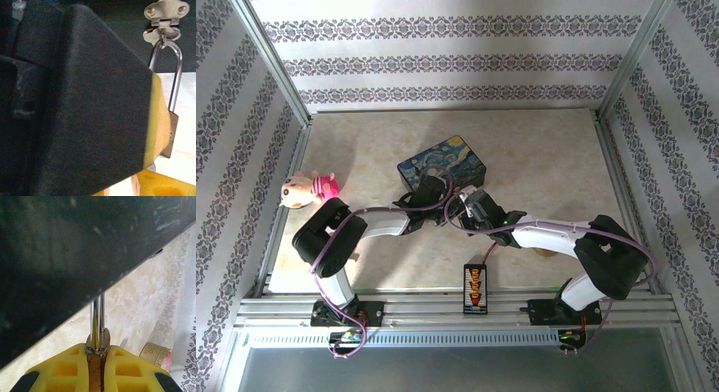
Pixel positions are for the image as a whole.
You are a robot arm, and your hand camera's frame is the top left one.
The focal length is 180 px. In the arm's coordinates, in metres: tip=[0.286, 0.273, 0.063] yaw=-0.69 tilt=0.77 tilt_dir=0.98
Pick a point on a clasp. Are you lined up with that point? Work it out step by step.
Clasp: at (164, 18)
Spot straight below the gripper: (123, 175)
Offset right in the image ≈ 0.025 m
Offset up in the image ≈ 0.083 m
Image right, in the arm's axes = (cos(yaw), sin(yaw)) = (cos(-0.69), sin(-0.69)) = (0.771, -0.637)
Image up, in the arm's axes = (-sin(yaw), cos(yaw)) = (0.637, 0.771)
Move = offset right × image right + offset up × image up = 0.025 × (0.771, -0.637) + 0.083 × (0.637, 0.771) = (0.072, 0.048) m
Goal = tip + move = (0.286, 0.273) + (0.072, 0.048) = (0.358, 0.321) m
Length of the move = √(0.072² + 0.048²) = 0.087 m
Lined up (within 0.02 m)? 0.087 ≥ 0.02, so no
